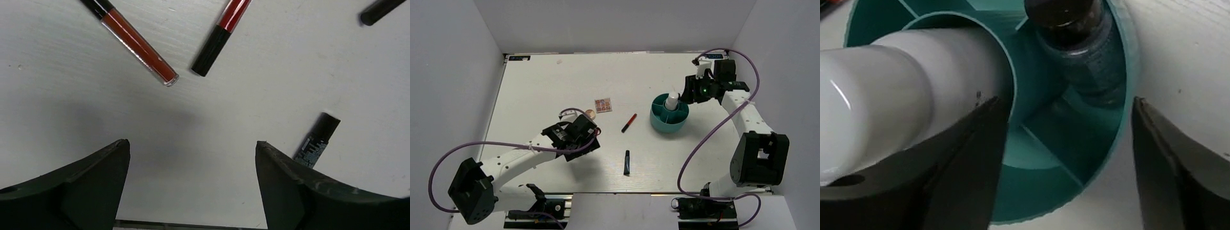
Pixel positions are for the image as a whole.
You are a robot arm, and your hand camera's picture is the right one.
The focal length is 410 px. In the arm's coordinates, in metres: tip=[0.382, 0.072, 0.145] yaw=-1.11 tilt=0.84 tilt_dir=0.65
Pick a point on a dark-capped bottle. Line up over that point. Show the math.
Dark-capped bottle: pixel (1066, 9)
Spot straight below the gripper: (1096, 88)
Error right in the picture ≈ -0.004 m
Error up in the picture ≈ 0.037 m
Picture right, in the arm's axes = (cos(yaw), sin(yaw)) = (cos(-1.11), sin(-1.11)) = (0.445, -0.896)
Picture up, in the arm's axes = (-sin(yaw), cos(yaw)) = (0.896, 0.445)
Move = error right · picture right + error up · picture up = -0.004 · (0.445, -0.896) + 0.037 · (0.896, 0.445) = (0.031, 0.020) m
Target = tip + move = (0.382, 0.072) + (0.031, 0.020) = (0.413, 0.092) m
Length of the move = √(0.031² + 0.020²) = 0.037 m
Already lined up (within 0.02 m)? 0.037 ≥ 0.02, so no
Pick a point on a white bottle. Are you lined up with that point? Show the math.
White bottle: pixel (844, 108)
Spot straight below the gripper: (1096, 88)
Error right in the picture ≈ -0.045 m
Error up in the picture ≈ 0.008 m, after correcting for the viewing angle (in raw pixels, the point is below the landing spot)
Picture right, in the arm's axes = (cos(yaw), sin(yaw)) = (cos(-1.11), sin(-1.11)) = (0.445, -0.896)
Picture up, in the arm's axes = (-sin(yaw), cos(yaw)) = (0.896, 0.445)
Move = error right · picture right + error up · picture up = -0.045 · (0.445, -0.896) + 0.008 · (0.896, 0.445) = (-0.013, 0.044) m
Target = tip + move = (0.382, 0.072) + (-0.013, 0.044) = (0.369, 0.116) m
Length of the move = √((-0.013)² + 0.044²) = 0.046 m
Lined up (within 0.02 m)? 0.046 ≥ 0.02, so no
